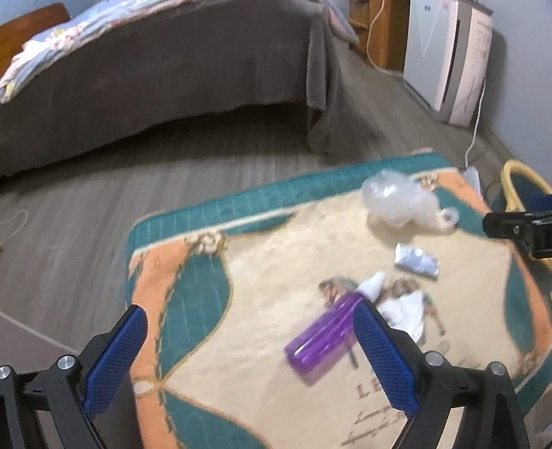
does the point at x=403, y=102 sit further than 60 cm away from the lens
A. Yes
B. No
A. Yes

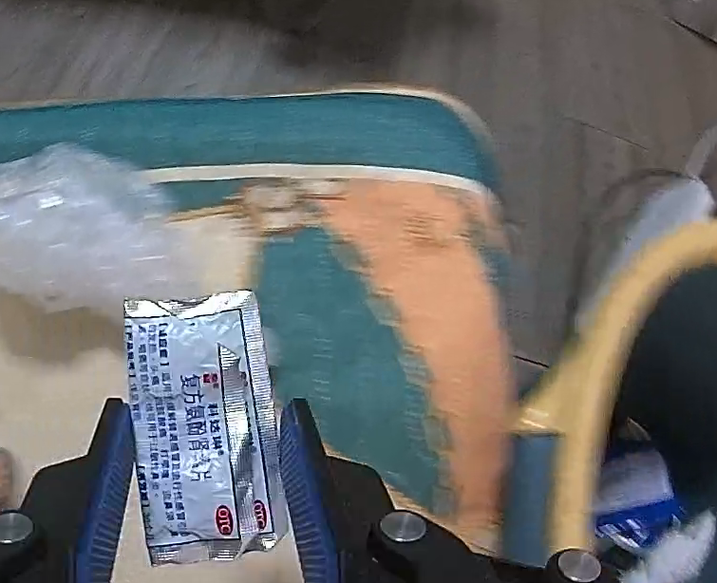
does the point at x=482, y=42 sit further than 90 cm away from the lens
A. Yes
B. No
B. No

